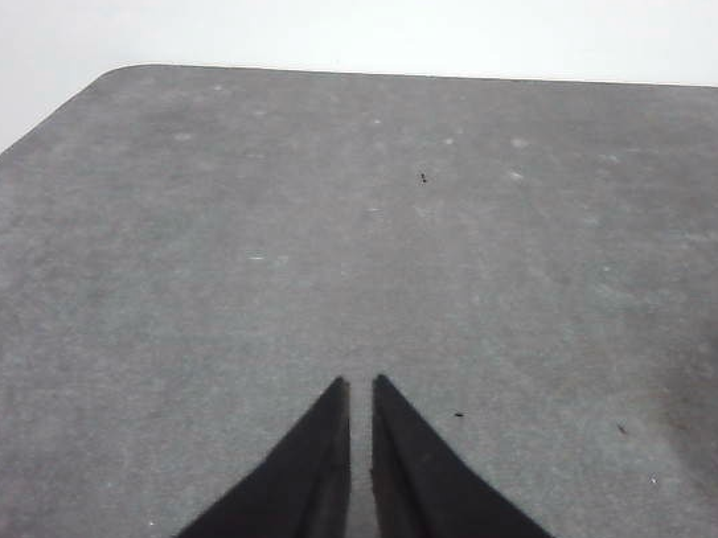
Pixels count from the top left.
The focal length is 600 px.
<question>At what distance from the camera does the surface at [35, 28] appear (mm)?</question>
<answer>around 669 mm</answer>
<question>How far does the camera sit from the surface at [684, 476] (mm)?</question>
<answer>around 252 mm</answer>
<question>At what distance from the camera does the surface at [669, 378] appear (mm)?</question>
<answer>around 299 mm</answer>
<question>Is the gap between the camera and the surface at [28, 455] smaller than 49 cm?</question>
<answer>yes</answer>
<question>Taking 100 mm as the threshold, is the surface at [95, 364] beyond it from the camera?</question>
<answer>yes</answer>
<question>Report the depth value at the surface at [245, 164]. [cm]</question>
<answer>around 48.8 cm</answer>
